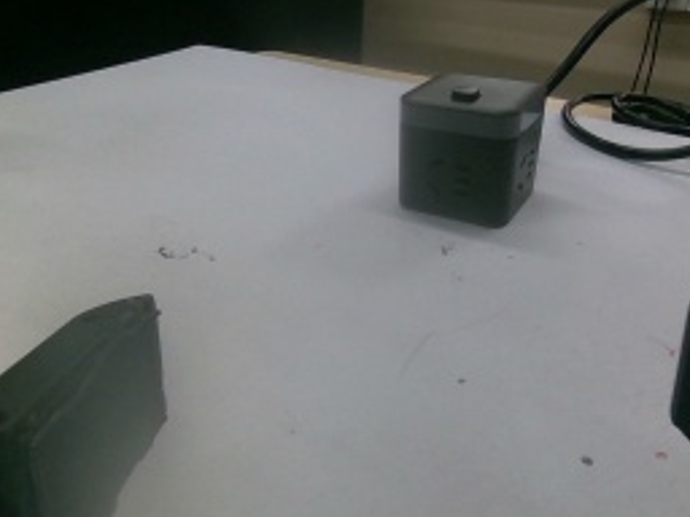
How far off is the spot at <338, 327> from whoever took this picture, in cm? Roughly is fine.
22

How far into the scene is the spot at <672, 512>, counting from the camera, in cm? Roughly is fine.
15

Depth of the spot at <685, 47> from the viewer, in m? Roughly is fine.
1.30

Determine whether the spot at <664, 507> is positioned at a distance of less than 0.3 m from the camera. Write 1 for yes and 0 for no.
1

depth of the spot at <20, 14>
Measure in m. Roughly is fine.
0.76

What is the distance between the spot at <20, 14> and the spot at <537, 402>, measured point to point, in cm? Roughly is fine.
83

